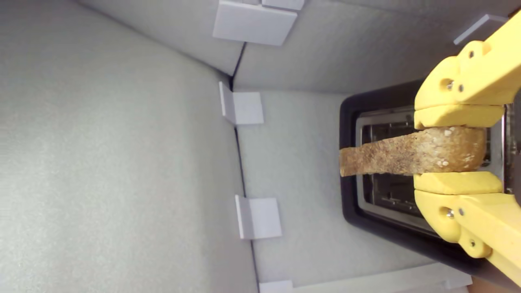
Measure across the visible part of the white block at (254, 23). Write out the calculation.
True span ≈ 13.4 cm
Opposite edges: (216, 18), (290, 28)
Apparent span = √((290 − 216)² + (28 − 18)²) = 75 px
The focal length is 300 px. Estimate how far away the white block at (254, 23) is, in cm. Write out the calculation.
Distance from the camera = focal length × true span / apparent span = 300 × 13.4 / 75 = 53.6 cm
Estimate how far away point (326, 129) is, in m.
0.731
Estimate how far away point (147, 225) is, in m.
0.397
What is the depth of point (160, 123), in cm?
47.6
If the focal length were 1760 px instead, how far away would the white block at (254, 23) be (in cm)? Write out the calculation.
Distance from the camera = focal length × true span / apparent span = 1760 × 13.4 / 75 = 314.5 cm
